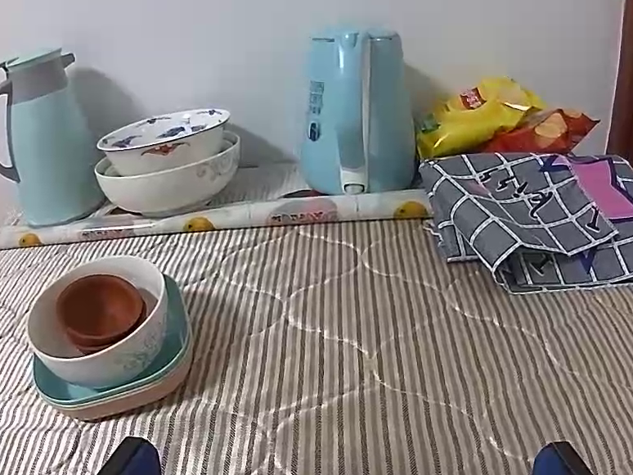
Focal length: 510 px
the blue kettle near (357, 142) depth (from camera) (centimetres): 51.8
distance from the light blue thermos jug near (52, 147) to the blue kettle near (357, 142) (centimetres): 40.4
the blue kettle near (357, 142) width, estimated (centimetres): 12.4
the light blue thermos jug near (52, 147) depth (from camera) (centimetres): 56.1
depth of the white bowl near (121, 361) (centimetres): 33.6
